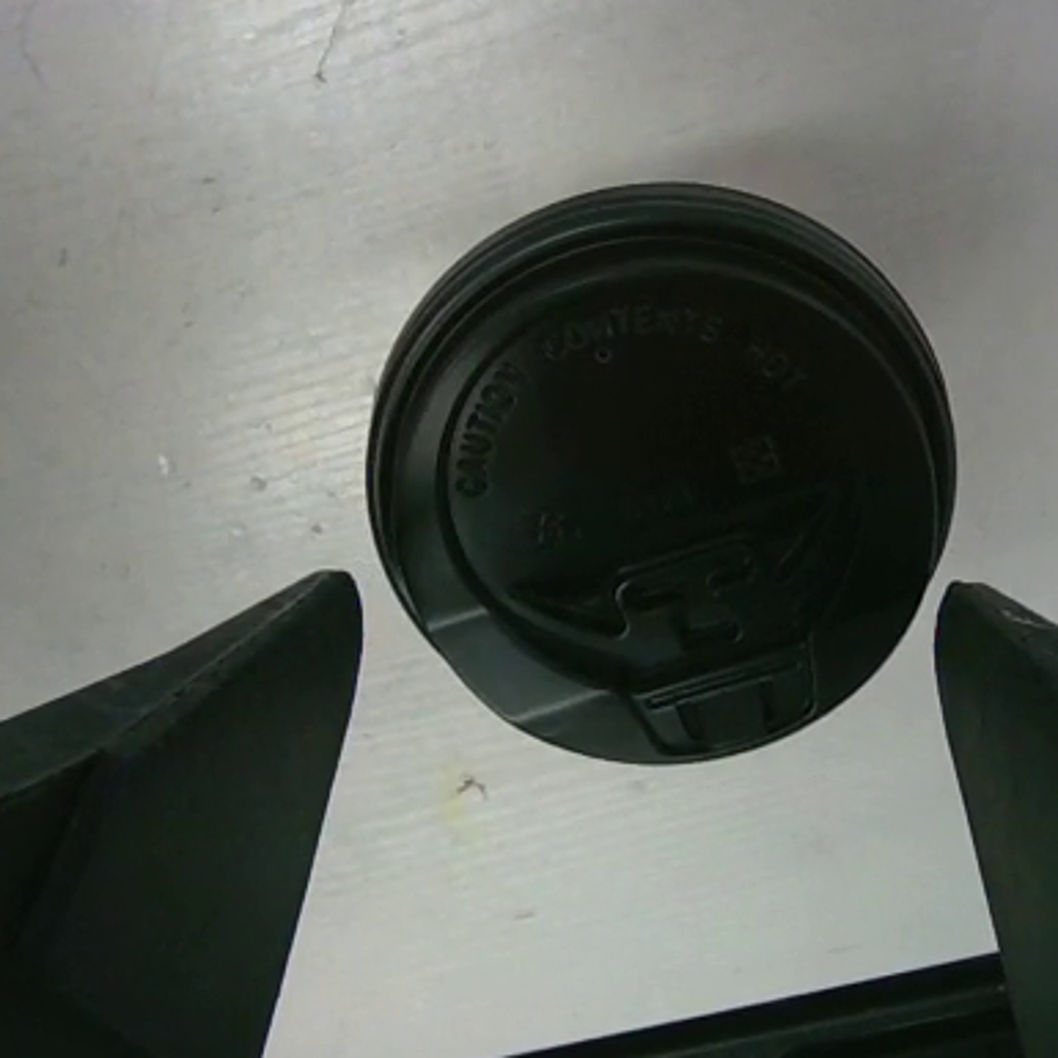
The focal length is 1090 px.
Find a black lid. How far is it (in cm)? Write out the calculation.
Pixel: (663, 454)
Endpoints: (366, 474), (954, 474)
Apparent size = 954 - 366 = 588 px
True size: about 8.5 cm
Distance = focal length * true size / apparent size = 1090 * 8.5 / 588 = 15.8 cm
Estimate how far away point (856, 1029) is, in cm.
34.3
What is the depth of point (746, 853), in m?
0.312
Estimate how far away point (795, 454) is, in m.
0.152
